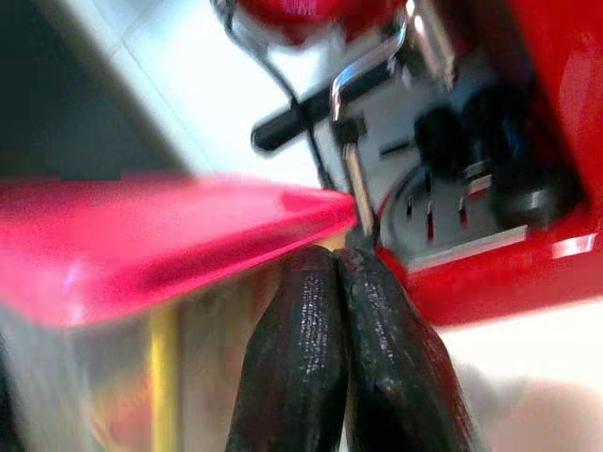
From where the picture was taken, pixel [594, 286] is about 7.4 inches away.
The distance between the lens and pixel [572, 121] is 6.6 inches.
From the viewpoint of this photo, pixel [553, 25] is 5.9 inches away.
